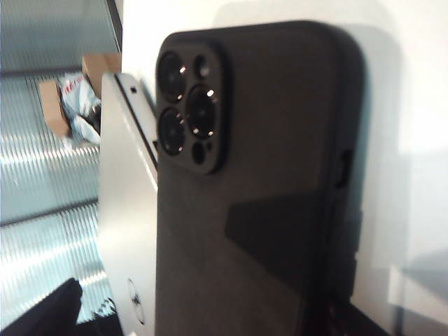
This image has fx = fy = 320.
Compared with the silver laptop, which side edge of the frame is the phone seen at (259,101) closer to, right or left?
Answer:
right
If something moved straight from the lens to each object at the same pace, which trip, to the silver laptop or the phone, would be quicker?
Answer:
the phone
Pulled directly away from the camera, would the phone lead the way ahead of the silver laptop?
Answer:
no
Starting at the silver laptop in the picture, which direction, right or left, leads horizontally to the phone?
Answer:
right
